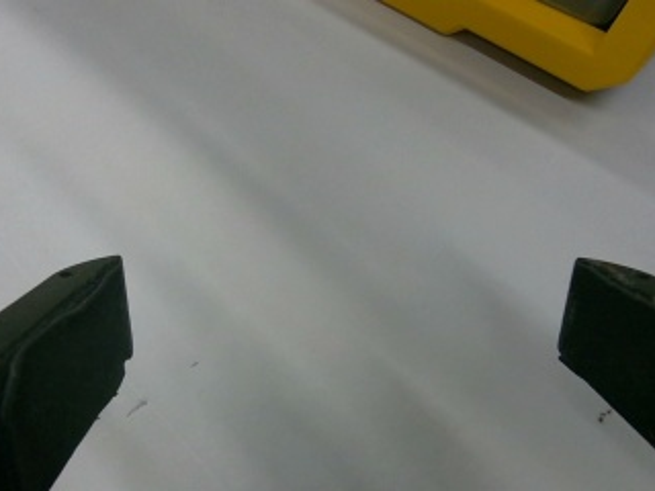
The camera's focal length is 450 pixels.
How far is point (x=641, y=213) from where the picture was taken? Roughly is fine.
17 centimeters
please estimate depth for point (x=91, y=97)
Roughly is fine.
18 centimeters
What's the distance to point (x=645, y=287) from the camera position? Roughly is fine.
8 centimeters
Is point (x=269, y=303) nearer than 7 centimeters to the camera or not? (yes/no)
no
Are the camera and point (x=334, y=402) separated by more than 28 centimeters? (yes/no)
no
